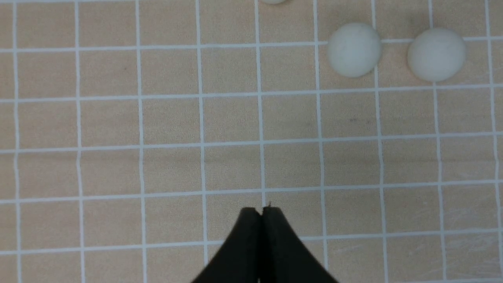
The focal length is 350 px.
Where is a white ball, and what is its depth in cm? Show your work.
Pixel: (437, 49)
Opposite edges: (418, 36), (455, 73)
Size in the image = √((455 − 418)² + (73 − 36)²) = 52 px
True size ≈ 3.8 cm
Depth = focal length × true size / size in the image = 350 × 3.8 / 52 = 25.6 cm
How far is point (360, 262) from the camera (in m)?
0.285
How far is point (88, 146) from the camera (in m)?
0.279
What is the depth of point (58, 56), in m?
0.280
